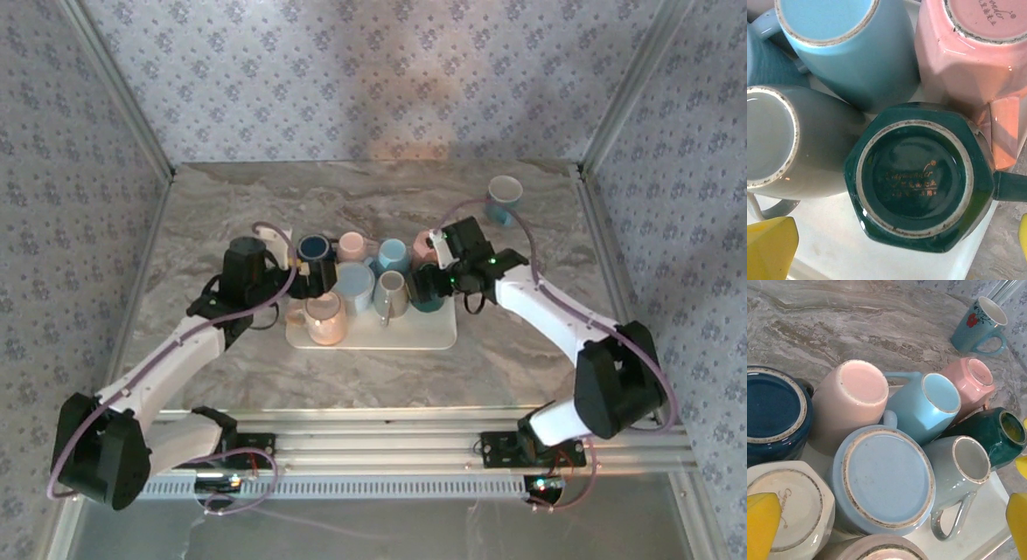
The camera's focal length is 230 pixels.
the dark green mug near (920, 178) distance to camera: 9.0 cm.
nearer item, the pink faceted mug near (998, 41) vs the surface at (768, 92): The pink faceted mug near (998, 41).
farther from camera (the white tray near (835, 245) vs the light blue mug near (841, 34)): The white tray.
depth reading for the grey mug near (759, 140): 12.0 cm.
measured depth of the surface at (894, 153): 9.3 cm.
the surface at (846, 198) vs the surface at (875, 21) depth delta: 9.9 cm.
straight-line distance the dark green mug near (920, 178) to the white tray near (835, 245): 15.6 cm.
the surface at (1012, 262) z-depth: 17.8 cm.
